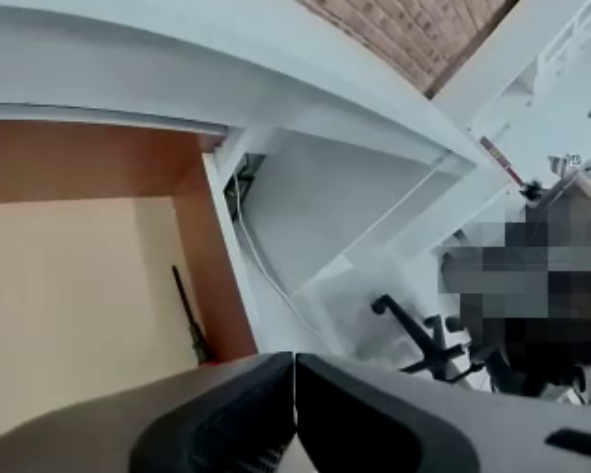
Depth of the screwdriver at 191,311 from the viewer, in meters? 0.307m
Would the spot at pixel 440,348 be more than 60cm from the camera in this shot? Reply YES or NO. YES
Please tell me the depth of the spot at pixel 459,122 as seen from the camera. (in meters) 1.302m
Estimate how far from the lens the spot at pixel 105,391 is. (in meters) 0.224m
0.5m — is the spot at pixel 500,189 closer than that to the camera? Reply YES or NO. NO
